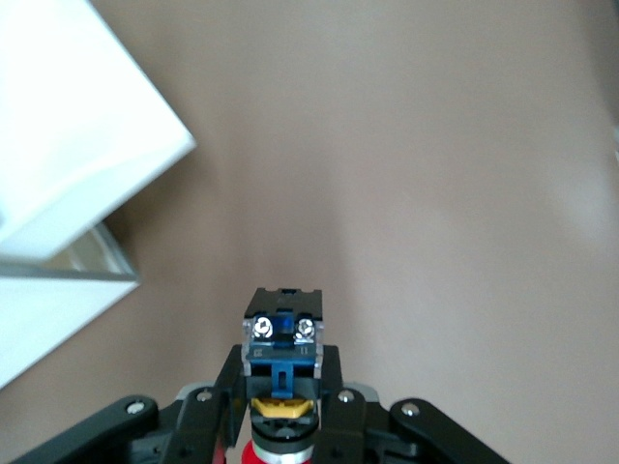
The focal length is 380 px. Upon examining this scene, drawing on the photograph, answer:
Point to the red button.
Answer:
[280,387]

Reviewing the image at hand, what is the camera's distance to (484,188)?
1.351 feet

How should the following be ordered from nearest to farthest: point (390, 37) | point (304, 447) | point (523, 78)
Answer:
point (304, 447)
point (523, 78)
point (390, 37)

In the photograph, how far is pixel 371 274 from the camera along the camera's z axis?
41.4cm

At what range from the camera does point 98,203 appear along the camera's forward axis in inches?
12.55

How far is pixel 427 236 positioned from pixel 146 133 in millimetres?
298

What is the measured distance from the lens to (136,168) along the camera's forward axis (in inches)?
12.51

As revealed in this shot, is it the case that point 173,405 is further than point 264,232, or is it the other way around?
point 264,232

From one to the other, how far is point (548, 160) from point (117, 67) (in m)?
0.444

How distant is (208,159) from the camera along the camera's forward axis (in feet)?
1.504

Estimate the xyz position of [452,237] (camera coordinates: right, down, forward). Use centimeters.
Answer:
(15.3, 0.4, 40.9)

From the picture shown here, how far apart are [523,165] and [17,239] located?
48.5 centimetres

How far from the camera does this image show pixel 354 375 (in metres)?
0.402

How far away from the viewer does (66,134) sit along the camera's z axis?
326 mm

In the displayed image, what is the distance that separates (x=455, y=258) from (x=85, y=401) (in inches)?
17.98

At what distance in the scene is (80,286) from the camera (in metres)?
0.381

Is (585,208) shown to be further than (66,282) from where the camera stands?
Yes

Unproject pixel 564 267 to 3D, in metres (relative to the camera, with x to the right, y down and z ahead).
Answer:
(0.265, 0.036, 0.390)
